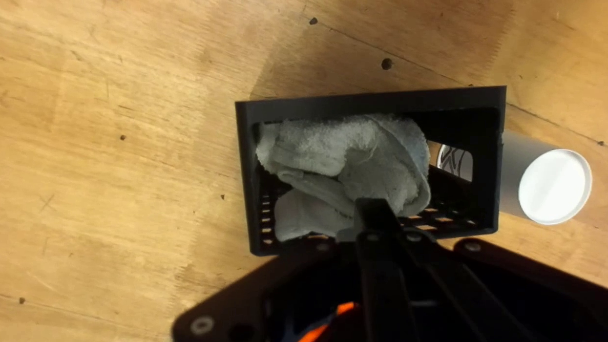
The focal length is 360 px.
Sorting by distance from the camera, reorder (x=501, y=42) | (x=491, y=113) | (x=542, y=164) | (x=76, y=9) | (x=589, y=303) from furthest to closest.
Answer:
(x=501, y=42)
(x=76, y=9)
(x=542, y=164)
(x=491, y=113)
(x=589, y=303)

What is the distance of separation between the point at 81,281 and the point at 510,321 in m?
0.34

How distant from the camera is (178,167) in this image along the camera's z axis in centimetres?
30.1

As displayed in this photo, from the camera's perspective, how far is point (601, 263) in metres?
0.36

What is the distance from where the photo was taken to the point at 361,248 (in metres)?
0.12

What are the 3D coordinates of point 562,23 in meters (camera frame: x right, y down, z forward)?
(0.222, -0.127, 0.307)

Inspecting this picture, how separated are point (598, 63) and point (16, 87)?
485mm

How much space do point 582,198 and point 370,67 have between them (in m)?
0.18

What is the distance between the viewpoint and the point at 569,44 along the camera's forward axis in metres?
0.31

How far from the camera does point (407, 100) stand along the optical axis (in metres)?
0.17

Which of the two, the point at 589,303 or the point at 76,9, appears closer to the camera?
the point at 589,303

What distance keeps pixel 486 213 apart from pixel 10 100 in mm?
344

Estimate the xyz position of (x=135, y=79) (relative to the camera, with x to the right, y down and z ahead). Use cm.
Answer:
(-13.3, -7.2, 28.4)

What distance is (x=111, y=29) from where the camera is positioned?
275 mm

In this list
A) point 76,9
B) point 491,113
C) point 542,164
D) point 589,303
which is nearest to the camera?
point 589,303

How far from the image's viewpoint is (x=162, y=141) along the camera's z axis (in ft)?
0.97

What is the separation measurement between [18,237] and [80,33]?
0.574ft

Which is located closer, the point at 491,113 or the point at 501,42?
the point at 491,113

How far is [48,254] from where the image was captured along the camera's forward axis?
30.5cm

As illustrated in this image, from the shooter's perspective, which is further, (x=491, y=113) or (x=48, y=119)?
(x=48, y=119)

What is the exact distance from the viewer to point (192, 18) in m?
0.28

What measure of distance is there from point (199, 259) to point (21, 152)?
0.17 m

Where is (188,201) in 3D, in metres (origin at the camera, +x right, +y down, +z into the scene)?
(-0.099, 0.026, 0.308)
